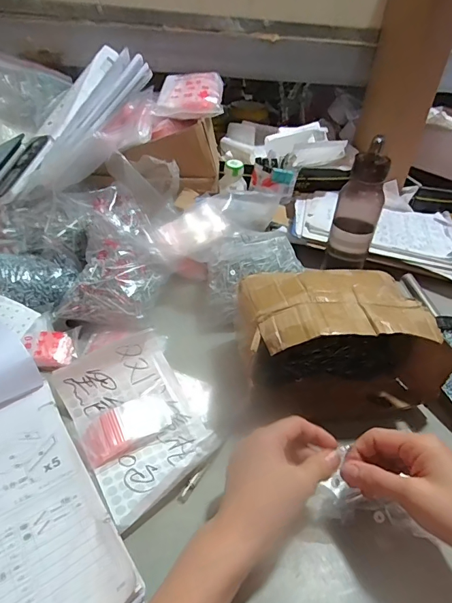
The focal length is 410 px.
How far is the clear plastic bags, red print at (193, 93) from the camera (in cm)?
75.3
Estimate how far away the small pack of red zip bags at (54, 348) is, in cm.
53.1
